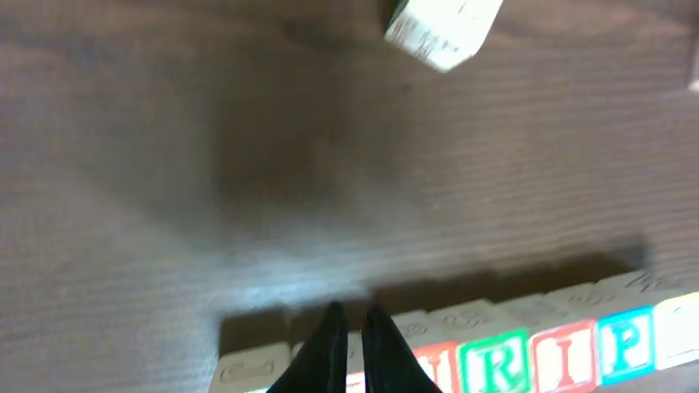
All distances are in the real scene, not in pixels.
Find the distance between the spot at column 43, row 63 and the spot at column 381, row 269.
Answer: approx. 15.0 centimeters
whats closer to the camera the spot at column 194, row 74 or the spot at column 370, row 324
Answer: the spot at column 370, row 324
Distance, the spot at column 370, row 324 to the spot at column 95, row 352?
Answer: approx. 12.2 centimeters
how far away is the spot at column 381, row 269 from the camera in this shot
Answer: approx. 15.5 centimeters
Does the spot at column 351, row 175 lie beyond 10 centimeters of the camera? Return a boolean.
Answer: true
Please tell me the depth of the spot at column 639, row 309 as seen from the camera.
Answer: approx. 14.7 centimeters
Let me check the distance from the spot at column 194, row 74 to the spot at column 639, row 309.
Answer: approx. 20.4 centimeters
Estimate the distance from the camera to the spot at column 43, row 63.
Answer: approx. 12.6 centimeters
